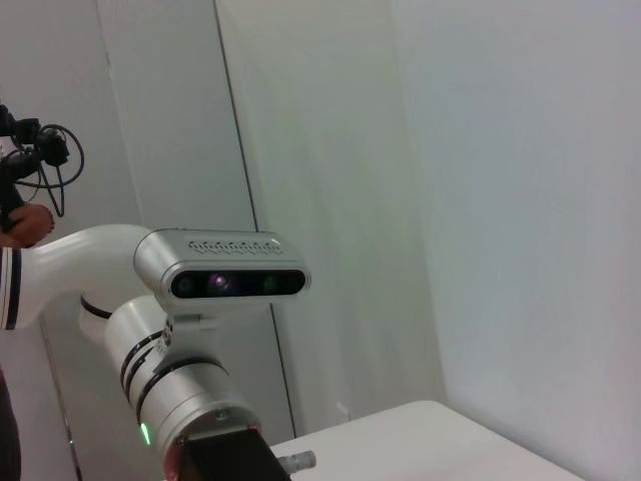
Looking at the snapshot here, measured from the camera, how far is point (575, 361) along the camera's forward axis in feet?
2.077

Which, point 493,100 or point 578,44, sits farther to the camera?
point 493,100

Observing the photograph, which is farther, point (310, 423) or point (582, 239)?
point (310, 423)

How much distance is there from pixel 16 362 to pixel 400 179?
1.521m

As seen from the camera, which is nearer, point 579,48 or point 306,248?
point 579,48

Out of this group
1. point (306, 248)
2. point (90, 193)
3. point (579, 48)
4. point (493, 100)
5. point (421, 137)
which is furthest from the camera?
point (90, 193)

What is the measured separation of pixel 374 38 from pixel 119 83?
108.3 cm

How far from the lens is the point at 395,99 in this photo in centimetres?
107.9

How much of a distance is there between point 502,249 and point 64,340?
1723 millimetres

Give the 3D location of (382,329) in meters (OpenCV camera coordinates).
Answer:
(0.117, 0.186, 1.296)

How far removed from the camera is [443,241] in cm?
81.9

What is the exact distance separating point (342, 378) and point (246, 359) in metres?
0.614

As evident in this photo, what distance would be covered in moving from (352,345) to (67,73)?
121.2 cm

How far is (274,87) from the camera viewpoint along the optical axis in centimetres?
161.8

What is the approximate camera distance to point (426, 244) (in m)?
0.861

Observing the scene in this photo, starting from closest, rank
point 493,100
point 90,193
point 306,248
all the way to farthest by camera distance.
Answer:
point 493,100 → point 306,248 → point 90,193

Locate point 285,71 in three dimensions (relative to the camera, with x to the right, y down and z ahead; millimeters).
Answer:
(-104, -429, 1526)

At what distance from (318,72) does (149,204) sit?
2.819 ft

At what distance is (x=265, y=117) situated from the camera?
172.8 cm

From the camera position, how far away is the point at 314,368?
5.766ft

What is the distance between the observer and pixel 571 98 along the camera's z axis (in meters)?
0.579

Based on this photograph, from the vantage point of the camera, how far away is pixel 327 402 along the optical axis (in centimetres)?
172.1

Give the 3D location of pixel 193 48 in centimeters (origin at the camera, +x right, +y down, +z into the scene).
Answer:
(-42.4, -61.6, 193.8)
